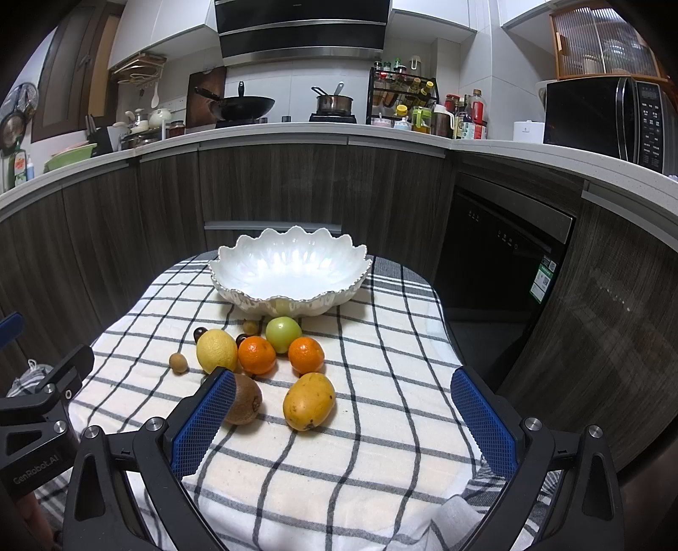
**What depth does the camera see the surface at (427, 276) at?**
Its depth is about 1078 mm.

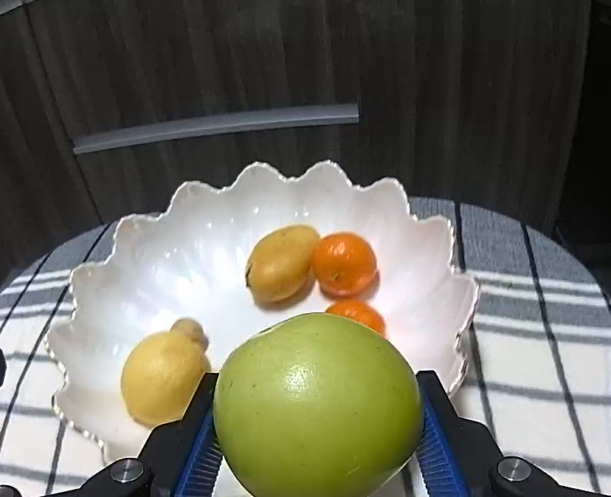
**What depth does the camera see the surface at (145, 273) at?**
Its depth is about 359 mm.

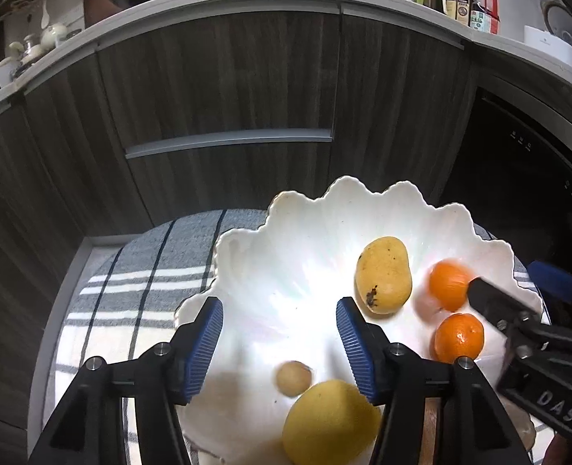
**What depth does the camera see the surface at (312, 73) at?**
Its depth is about 482 mm.

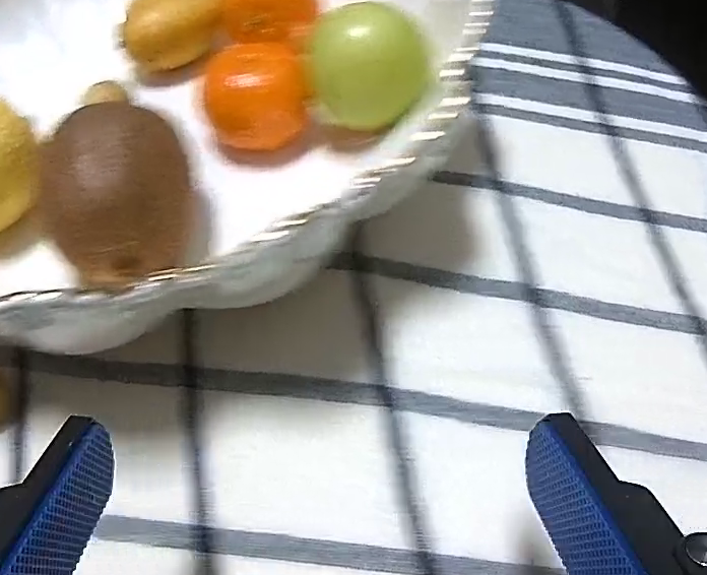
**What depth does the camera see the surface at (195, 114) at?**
Its depth is about 265 mm.

